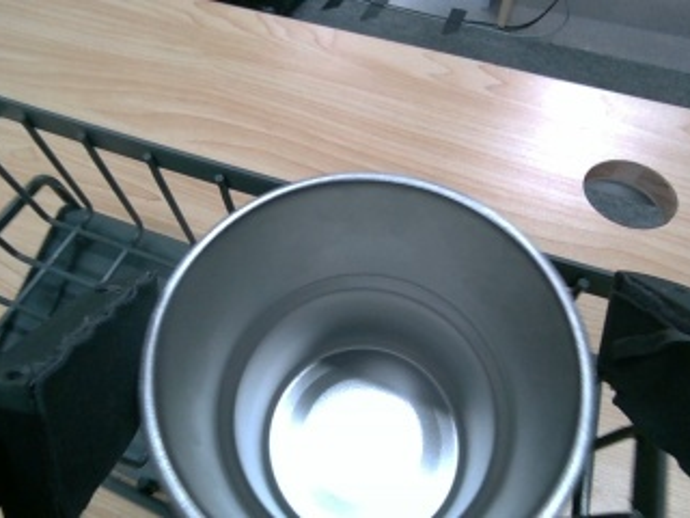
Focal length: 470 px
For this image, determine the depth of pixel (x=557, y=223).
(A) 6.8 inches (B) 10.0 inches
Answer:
(B) 10.0 inches
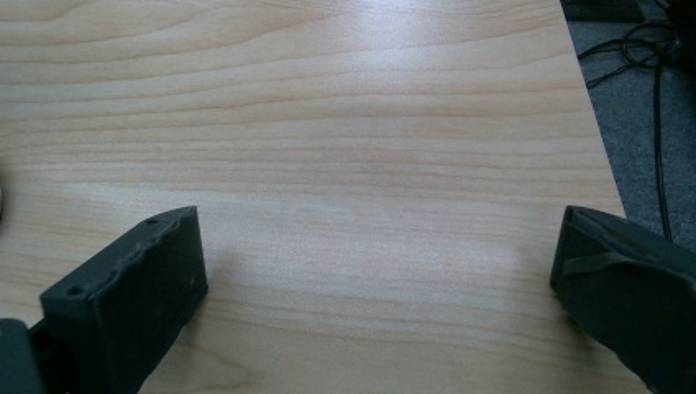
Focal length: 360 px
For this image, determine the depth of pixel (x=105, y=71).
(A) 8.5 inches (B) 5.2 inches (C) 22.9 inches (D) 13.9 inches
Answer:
(B) 5.2 inches
